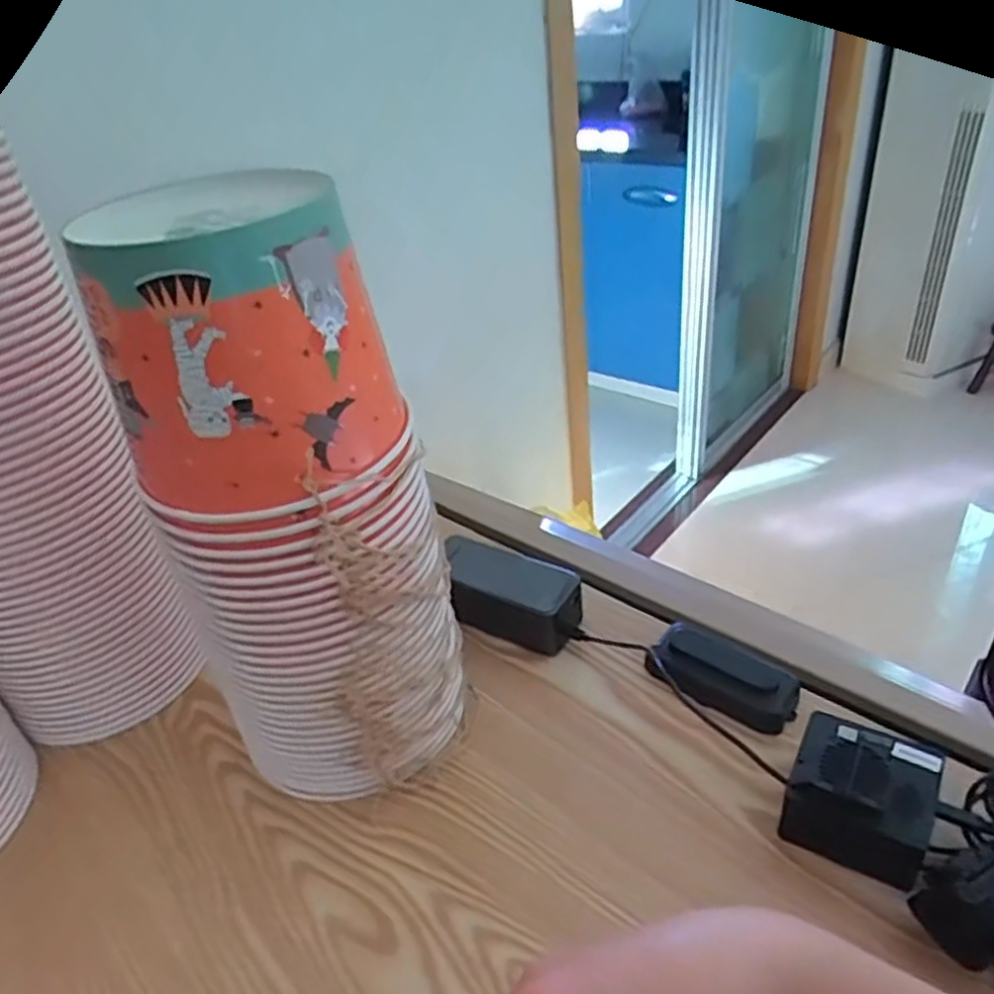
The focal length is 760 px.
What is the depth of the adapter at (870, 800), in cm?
46.1
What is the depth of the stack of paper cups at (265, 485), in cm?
46.5
